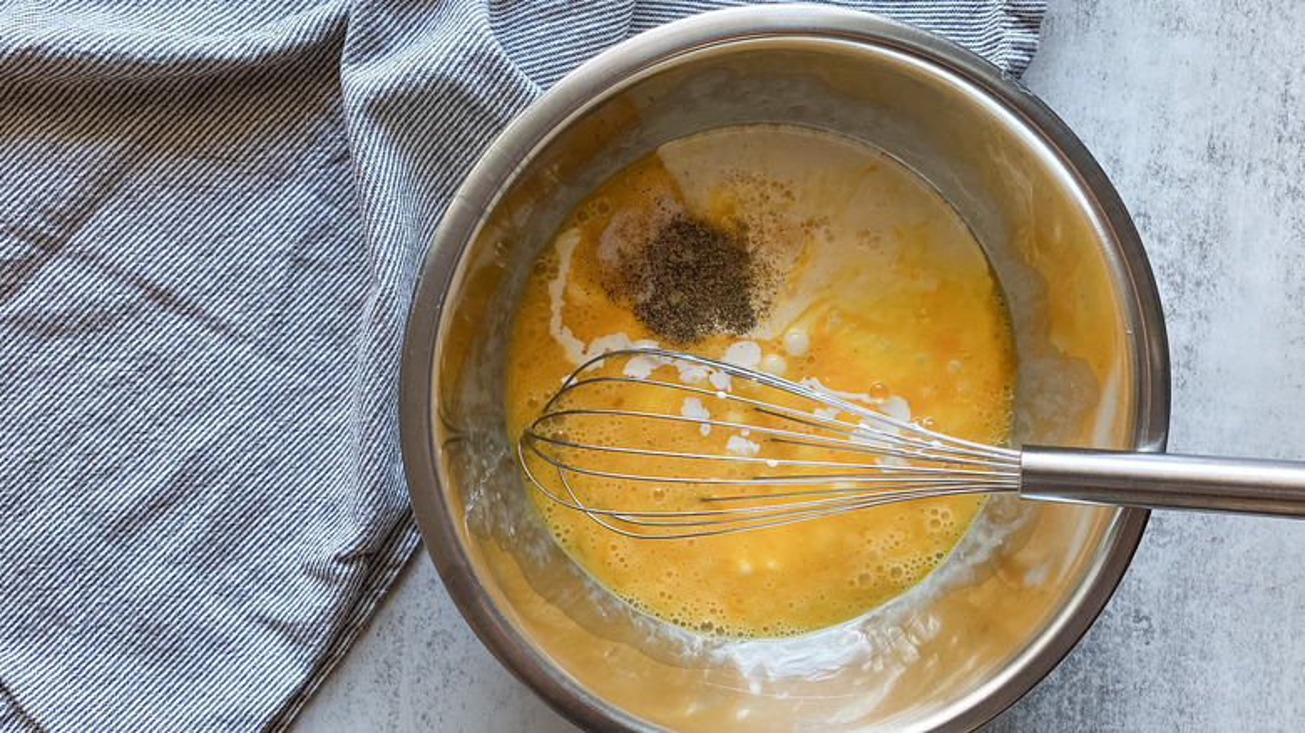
| camera-to-whisk wire loop distance | 0.472 m |
| the ground black pepper distance from viewpoint | 0.469 m |
| range to point (616, 434) | 0.473 m |
| the egg yolk mixture near (793, 317) z-depth | 0.473 m |
| point (218, 482) distance to camera | 0.471 m |
| point (865, 268) z distance from camera | 0.473 m |
